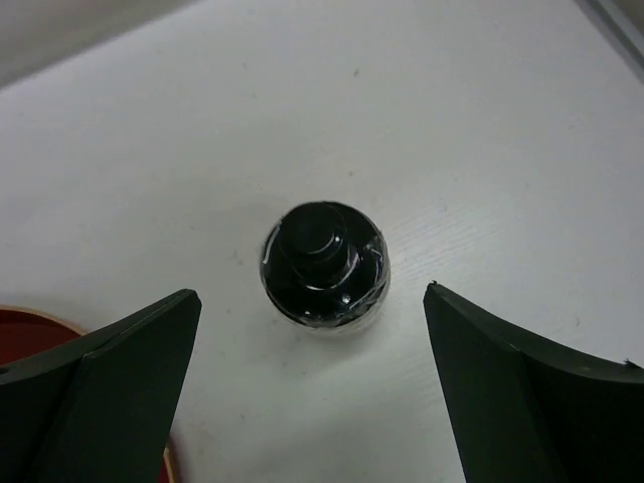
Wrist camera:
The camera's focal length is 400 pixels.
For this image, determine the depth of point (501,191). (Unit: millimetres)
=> Estimated at 290mm.
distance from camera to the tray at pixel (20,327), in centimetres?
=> The camera is 29.5cm from the tray at pixel (20,327).
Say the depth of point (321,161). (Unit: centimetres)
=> Approximately 31.2cm.
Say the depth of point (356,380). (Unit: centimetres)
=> 26.5cm, roughly.
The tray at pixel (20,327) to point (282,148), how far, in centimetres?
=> 24.2cm or so.
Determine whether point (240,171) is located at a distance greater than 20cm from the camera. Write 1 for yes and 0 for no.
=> 1
